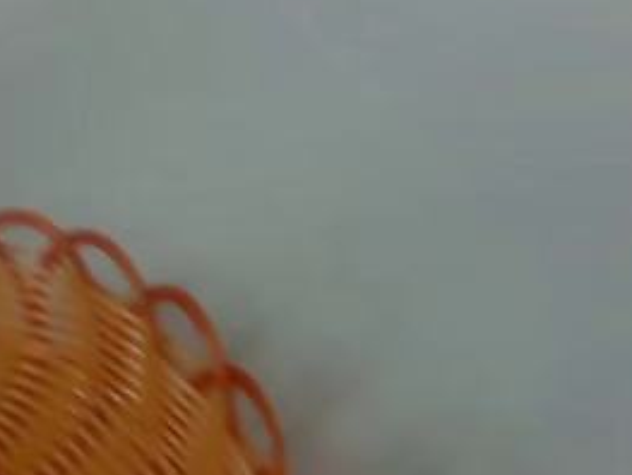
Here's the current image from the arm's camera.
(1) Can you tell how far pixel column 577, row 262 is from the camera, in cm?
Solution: Roughly 36 centimetres.
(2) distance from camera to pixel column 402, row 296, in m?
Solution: Roughly 0.36 metres.
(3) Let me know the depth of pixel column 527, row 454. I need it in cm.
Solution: Roughly 32 centimetres.
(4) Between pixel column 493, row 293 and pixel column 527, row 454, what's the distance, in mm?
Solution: Roughly 47 millimetres.
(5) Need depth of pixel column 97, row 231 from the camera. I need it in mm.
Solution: Roughly 404 millimetres.
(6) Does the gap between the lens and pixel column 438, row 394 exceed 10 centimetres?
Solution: Yes.
